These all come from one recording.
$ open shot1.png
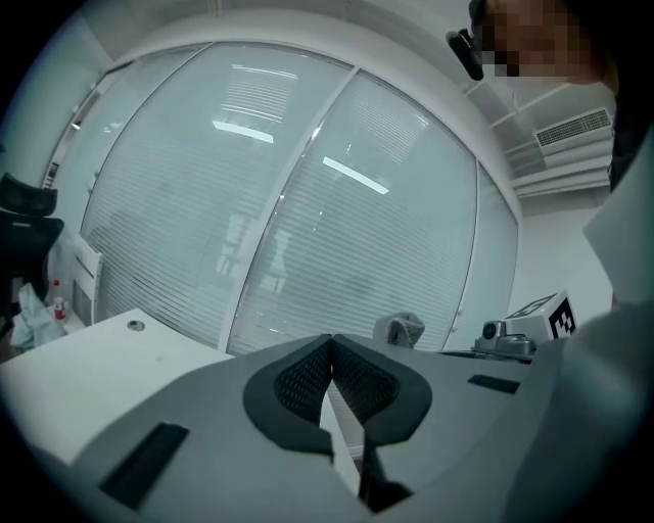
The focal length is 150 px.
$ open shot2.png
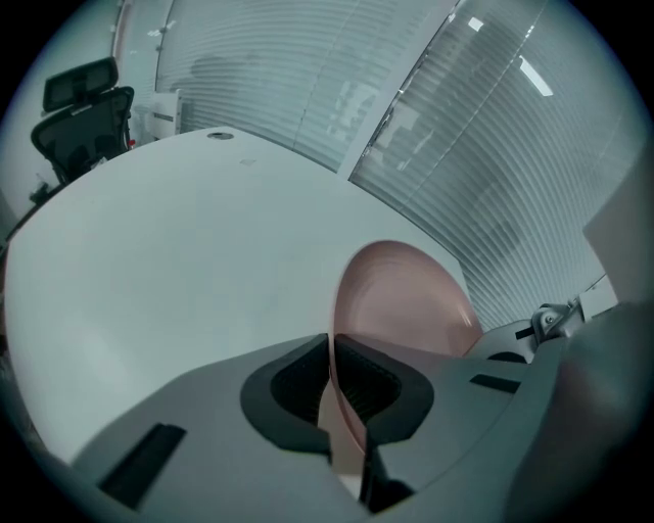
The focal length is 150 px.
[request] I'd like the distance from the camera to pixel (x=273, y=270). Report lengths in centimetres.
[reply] Estimated at 13.7 centimetres.
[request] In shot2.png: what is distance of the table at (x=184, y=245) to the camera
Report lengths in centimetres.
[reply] 11.1 centimetres.
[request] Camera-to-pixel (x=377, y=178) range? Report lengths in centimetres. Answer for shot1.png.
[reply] Depth: 59.1 centimetres.
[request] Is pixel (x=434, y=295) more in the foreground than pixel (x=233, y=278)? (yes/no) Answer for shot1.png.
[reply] No
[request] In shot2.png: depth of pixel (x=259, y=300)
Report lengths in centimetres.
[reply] Its depth is about 11.6 centimetres.
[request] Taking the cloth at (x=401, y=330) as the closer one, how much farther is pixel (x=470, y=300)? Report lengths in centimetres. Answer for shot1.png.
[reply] The gap is 68.2 centimetres.
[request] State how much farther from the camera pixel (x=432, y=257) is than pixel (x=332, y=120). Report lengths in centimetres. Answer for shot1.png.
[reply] Pixel (x=432, y=257) is 12.6 centimetres farther back.
